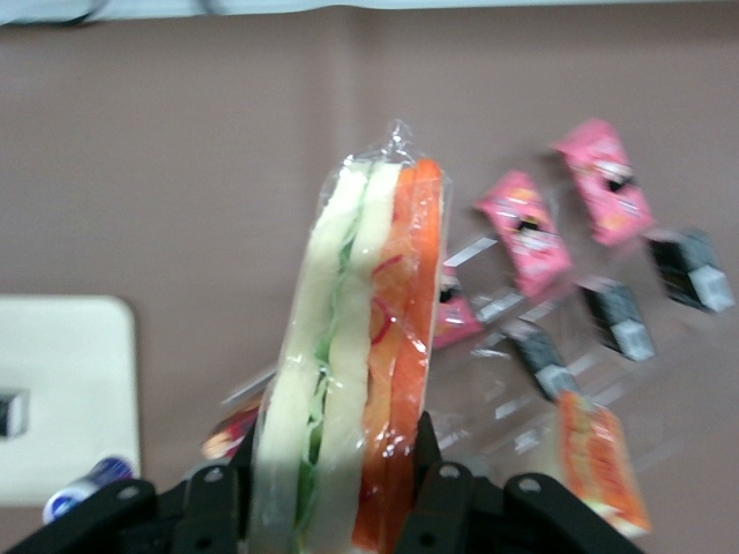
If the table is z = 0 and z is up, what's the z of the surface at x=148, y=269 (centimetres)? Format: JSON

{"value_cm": 0.0}

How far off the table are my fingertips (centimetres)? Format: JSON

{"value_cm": 39.3}

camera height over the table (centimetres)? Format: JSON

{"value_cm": 54.3}

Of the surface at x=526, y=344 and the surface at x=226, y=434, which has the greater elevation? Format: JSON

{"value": "surface at x=526, y=344"}

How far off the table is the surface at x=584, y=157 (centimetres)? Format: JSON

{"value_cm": 6.8}

